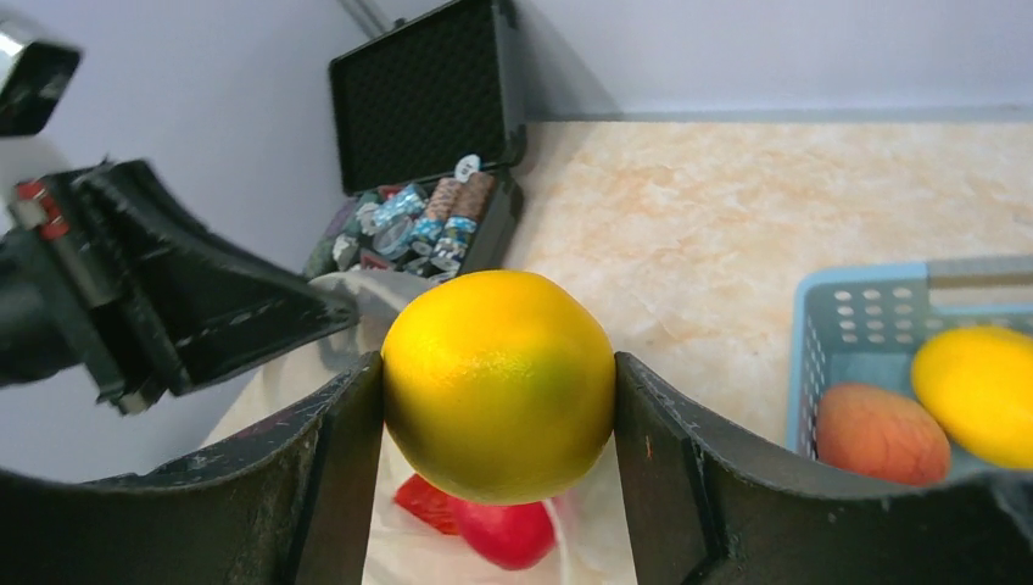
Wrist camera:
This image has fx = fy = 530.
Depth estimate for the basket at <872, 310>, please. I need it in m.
approx. 0.318 m
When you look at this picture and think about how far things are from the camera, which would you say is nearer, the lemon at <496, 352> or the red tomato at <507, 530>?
the lemon
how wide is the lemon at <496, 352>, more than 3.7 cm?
yes
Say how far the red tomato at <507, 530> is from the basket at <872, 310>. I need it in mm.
approx. 253 mm
